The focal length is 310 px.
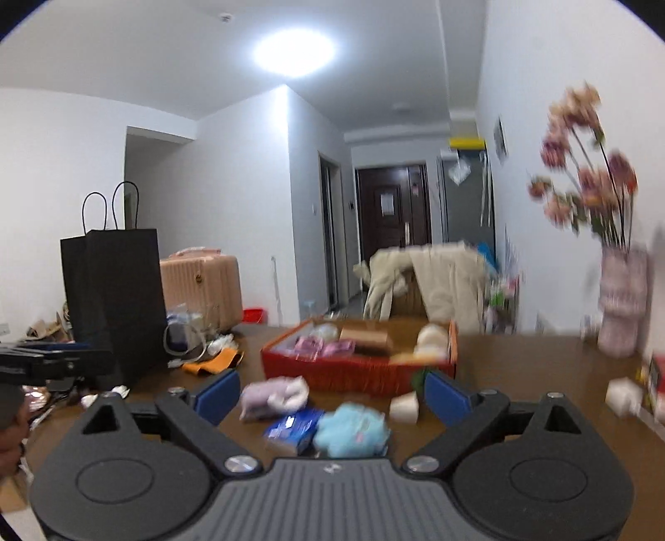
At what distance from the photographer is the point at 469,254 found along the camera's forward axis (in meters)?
1.157

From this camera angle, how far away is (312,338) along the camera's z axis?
0.640 m

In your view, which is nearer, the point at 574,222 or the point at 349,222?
the point at 574,222

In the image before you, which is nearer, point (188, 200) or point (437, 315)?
point (437, 315)

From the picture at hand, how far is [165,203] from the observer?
349.3cm

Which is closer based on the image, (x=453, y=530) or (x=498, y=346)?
(x=453, y=530)

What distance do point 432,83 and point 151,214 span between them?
392.9 centimetres

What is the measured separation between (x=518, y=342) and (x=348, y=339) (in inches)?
15.82

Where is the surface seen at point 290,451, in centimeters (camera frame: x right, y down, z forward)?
(-5.3, 18.0, 33.6)

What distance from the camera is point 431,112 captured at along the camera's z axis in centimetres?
346.7

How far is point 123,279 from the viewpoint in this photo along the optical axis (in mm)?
531

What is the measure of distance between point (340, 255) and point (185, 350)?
3.763 m

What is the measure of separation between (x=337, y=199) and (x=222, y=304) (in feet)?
12.292

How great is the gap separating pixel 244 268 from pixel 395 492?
3380 millimetres

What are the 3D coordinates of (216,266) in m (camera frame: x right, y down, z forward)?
(-0.323, -0.094, 0.796)

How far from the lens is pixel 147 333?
0.612 metres

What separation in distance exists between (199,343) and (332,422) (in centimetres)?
52.7

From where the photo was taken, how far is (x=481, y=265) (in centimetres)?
113.5

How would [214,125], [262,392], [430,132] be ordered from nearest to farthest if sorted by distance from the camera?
[262,392], [214,125], [430,132]

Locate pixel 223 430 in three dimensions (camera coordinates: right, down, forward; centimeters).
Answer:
(-16.0, 18.5, 39.4)

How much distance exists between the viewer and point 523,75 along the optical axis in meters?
1.003

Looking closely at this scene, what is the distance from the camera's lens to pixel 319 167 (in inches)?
140.70

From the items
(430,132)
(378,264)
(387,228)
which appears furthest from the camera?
(387,228)
